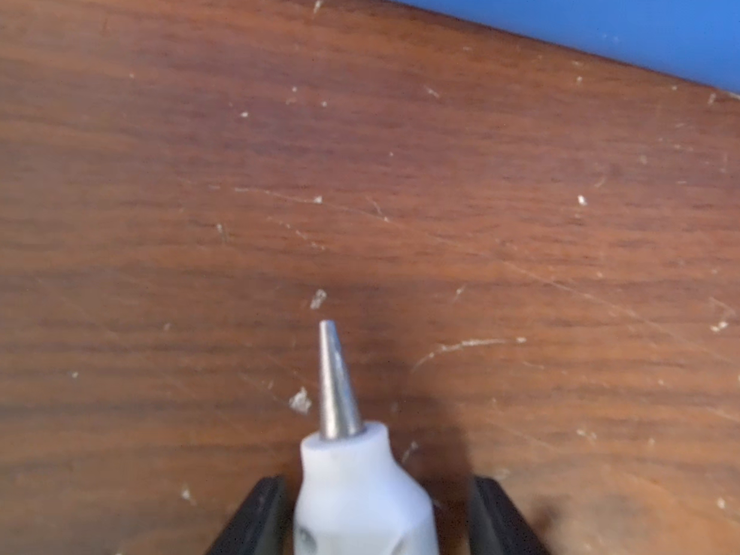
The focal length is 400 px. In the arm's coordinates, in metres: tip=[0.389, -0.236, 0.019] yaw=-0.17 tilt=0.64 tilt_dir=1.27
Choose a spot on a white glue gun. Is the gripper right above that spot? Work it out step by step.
White glue gun: at (364, 515)
Where the gripper would land: (370, 482)
Error right in the picture ~ -0.003 m
Error up in the picture ~ 0.000 m
Picture right, in the arm's axes = (cos(yaw), sin(yaw)) = (cos(-0.17), sin(-0.17)) = (0.986, -0.169)
Picture up, in the arm's axes = (-sin(yaw), cos(yaw)) = (0.169, 0.986)
Move = error right * picture right + error up * picture up = -0.003 * (0.986, -0.169) + 0.000 * (0.169, 0.986) = (-0.003, 0.001) m
New position = tip + move = (0.389, -0.236) + (-0.003, 0.001) = (0.386, -0.235) m
Distance to move = sqrt((-0.003)**2 + 0.001**2) = 0.003 m
Lined up (within 0.02 m)? 0.003 < 0.02, so yes
